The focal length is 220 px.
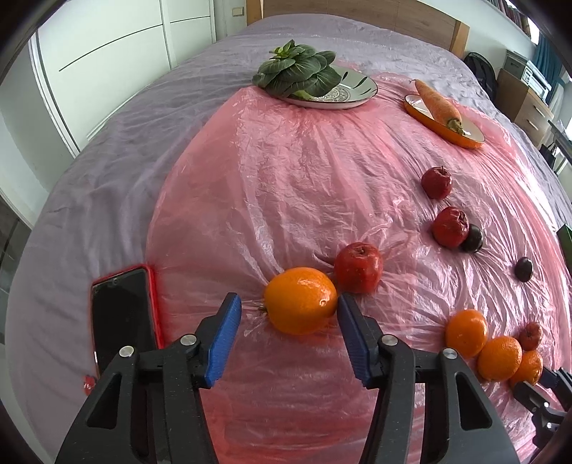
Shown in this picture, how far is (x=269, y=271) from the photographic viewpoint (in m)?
0.134

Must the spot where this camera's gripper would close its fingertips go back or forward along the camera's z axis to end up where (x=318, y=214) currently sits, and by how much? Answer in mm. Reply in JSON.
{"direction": "forward", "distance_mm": 23}

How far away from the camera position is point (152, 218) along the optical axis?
150 millimetres

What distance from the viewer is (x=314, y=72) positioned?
0.227m

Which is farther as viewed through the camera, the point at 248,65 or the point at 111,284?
the point at 248,65

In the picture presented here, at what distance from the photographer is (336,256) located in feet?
0.432

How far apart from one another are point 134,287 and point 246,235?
0.099m

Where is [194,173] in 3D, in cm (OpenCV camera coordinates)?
(-7.3, -5.3, 15.6)

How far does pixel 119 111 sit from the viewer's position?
282mm

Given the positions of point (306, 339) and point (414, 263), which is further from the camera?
point (414, 263)

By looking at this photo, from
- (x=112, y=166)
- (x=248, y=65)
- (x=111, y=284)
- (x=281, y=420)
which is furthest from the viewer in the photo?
(x=248, y=65)

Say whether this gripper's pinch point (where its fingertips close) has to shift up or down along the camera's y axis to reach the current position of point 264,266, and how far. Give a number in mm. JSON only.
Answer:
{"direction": "up", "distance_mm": 19}

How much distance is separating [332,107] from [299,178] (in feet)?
0.537

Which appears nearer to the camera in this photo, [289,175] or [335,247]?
[335,247]

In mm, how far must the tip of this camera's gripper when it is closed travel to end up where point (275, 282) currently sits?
21

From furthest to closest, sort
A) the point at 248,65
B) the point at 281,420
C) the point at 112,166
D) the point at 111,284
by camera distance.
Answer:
1. the point at 248,65
2. the point at 112,166
3. the point at 111,284
4. the point at 281,420

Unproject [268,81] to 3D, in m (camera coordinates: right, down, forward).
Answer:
(-0.025, -0.218, 0.241)

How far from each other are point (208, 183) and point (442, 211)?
0.193 metres

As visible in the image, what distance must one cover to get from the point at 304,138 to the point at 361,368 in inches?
7.51

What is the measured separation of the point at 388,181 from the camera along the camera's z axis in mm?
177

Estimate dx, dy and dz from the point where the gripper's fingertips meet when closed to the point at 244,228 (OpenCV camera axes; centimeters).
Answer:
(-2.8, -4.2, 1.3)

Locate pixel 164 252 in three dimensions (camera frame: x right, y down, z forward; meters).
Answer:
(-0.091, 0.009, 0.146)

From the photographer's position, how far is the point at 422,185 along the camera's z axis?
0.596 ft

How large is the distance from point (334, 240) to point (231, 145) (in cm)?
11.5

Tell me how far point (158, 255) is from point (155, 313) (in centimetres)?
4.5

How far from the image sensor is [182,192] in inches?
5.97

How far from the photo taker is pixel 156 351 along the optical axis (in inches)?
2.70
